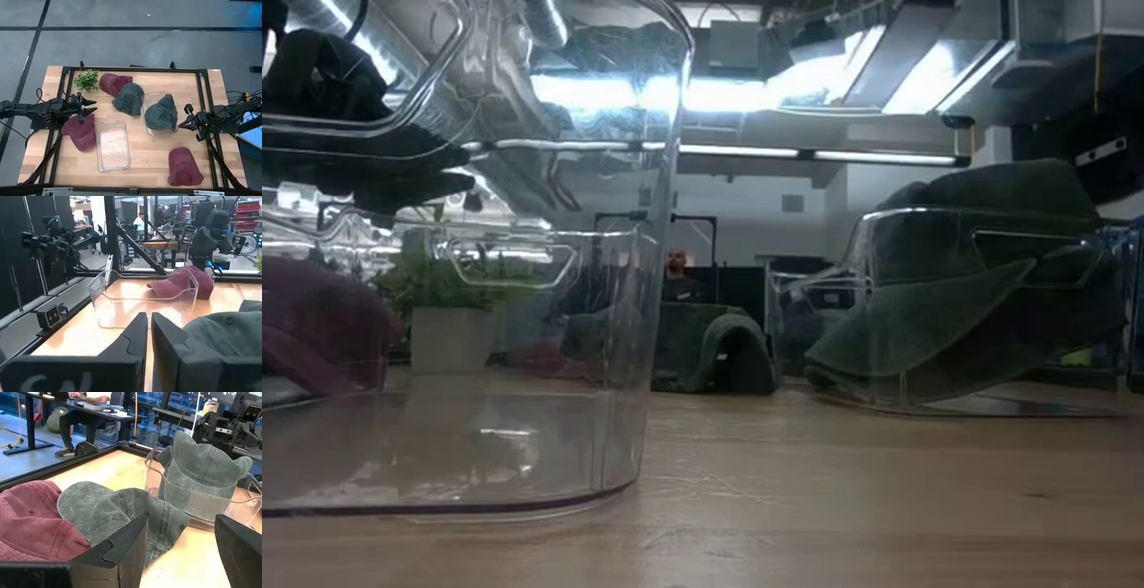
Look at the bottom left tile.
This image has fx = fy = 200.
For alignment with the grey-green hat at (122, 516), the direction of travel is left.
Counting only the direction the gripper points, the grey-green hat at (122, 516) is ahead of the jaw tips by 15.1 centimetres.
